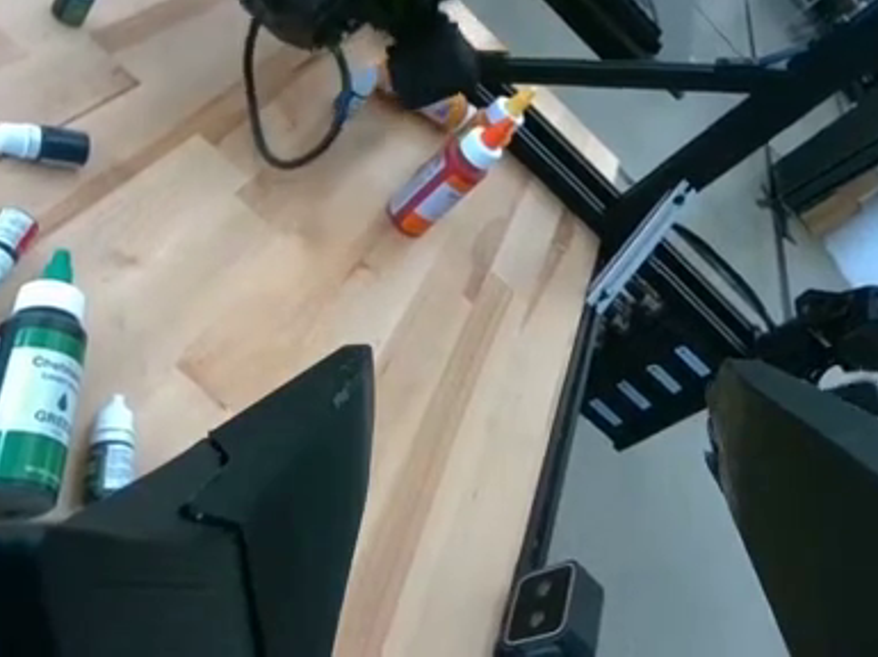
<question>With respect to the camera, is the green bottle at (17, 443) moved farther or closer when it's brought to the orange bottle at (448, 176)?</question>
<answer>Farther</answer>
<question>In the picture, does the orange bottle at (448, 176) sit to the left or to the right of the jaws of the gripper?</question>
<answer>Left</answer>
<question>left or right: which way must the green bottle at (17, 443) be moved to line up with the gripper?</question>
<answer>Right</answer>
